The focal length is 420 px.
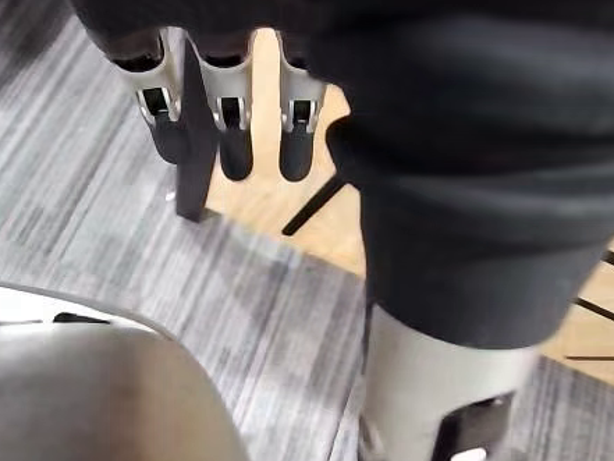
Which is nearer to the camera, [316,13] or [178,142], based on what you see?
[316,13]

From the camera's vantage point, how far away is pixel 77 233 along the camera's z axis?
58.9 centimetres

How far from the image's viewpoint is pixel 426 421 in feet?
0.28

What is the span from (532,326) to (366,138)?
42 mm

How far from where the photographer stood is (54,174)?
1.971 ft

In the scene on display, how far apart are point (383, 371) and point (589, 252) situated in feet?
0.14

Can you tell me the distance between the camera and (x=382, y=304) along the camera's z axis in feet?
0.26

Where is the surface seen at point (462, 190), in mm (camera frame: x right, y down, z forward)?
(22, -6, 62)

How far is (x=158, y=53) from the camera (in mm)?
118

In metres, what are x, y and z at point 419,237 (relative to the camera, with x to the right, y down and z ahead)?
(0.018, 0.001, 0.069)

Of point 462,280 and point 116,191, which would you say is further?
point 116,191

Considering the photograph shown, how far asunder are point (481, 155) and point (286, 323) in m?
0.59

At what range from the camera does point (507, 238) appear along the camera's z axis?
0.209 feet

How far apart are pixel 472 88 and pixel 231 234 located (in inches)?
23.79

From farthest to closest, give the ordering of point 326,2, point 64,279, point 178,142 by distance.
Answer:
point 64,279 → point 178,142 → point 326,2

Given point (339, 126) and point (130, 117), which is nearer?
point (339, 126)

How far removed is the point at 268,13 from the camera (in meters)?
0.07

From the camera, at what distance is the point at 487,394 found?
0.260ft

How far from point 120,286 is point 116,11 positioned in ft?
1.87

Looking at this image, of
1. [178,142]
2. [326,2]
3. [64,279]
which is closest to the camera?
[326,2]

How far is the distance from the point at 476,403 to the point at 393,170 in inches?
1.89

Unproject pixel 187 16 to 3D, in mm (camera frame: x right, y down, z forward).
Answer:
(-21, -37, 75)

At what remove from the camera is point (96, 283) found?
0.58 meters
